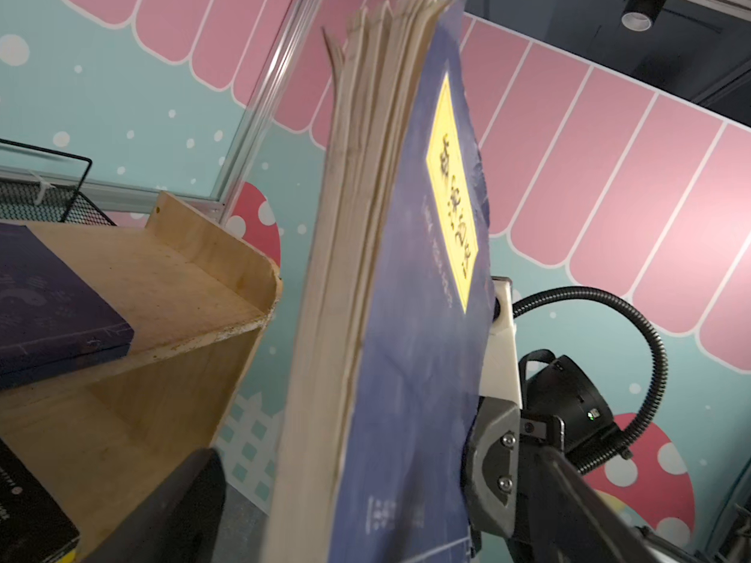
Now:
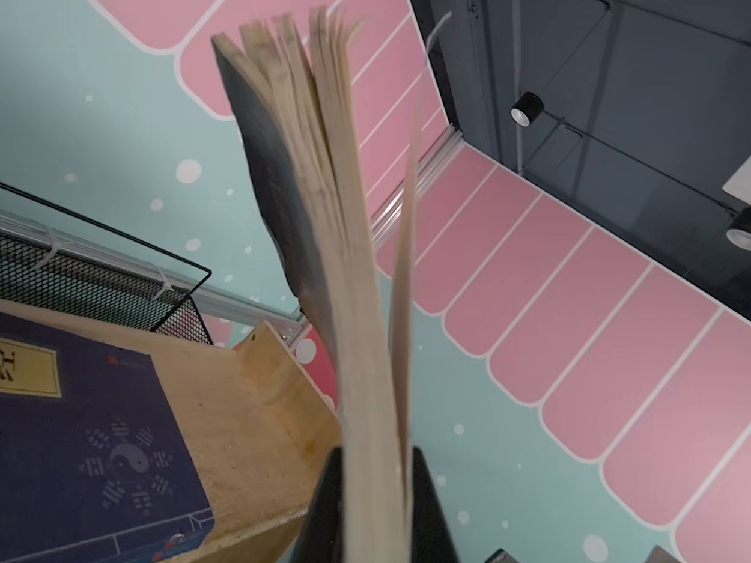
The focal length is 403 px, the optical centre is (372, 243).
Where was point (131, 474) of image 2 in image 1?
[28, 307]
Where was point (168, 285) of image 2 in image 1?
[47, 184]
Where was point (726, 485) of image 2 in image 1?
[603, 215]
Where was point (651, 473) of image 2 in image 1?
[547, 226]
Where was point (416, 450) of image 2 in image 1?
on the gripper
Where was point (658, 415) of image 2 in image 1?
[548, 177]
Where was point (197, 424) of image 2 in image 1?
[109, 280]
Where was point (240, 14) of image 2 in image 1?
out of view
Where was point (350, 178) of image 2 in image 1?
moved
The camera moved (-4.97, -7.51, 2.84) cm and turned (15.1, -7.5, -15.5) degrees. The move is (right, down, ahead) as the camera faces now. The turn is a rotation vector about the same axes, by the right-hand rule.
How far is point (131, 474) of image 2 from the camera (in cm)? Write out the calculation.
Same point in image 1: (28, 307)
Lens distortion: small, but non-square pixels can throw off triangulation
Depth by eye ≈ 23.2 cm
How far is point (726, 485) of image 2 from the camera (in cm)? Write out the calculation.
Same point in image 1: (603, 215)
Lens distortion: small, but non-square pixels can throw off triangulation
Depth by eye ≈ 54.6 cm
